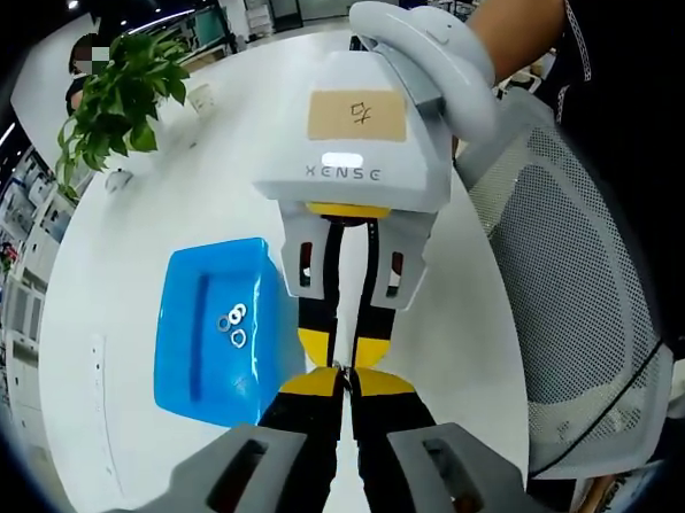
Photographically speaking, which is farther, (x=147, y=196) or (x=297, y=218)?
(x=147, y=196)

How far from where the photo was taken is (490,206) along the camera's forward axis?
11.38 inches

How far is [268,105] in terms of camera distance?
18.15 inches

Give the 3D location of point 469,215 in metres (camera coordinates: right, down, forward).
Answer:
(0.155, -0.051, 0.265)

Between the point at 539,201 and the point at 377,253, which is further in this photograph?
the point at 539,201

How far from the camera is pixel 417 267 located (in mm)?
130

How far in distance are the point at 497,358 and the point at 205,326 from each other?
12.14 inches

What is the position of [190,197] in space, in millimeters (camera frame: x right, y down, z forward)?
(-253, -98, 339)

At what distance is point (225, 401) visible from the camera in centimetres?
19.1

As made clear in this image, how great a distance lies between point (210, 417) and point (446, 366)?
0.694ft

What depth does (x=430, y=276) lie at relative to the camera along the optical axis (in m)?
0.236

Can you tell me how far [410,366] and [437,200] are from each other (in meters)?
0.179

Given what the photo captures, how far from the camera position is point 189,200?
13.27 inches

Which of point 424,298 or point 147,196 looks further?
point 147,196

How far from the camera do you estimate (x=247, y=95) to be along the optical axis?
0.516 m

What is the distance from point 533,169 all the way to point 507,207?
66mm

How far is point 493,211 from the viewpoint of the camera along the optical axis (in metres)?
0.286

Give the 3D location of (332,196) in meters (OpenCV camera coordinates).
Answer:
(-0.003, -0.016, 0.065)

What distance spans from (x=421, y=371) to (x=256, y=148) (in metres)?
0.407

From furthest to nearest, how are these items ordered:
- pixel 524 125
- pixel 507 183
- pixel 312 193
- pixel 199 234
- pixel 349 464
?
pixel 199 234 > pixel 507 183 > pixel 524 125 > pixel 349 464 > pixel 312 193

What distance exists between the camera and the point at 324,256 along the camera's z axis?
0.454 feet

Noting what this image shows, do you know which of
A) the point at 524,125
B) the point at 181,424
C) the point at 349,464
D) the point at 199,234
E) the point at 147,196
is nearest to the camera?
the point at 349,464

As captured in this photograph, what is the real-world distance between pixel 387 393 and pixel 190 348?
0.766 feet
